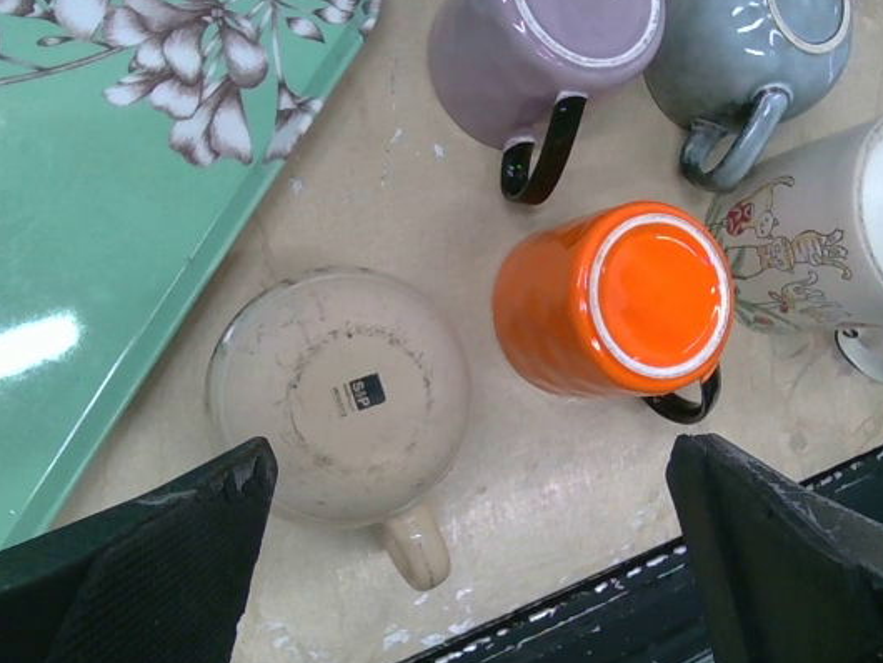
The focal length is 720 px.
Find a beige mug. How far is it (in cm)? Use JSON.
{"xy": [335, 380], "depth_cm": 24.3}
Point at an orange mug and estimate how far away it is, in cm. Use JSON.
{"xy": [615, 299], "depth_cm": 29.3}
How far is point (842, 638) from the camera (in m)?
0.085
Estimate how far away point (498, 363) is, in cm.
36.1
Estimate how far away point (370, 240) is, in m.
0.339
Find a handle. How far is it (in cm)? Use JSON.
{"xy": [527, 189], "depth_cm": 33.2}
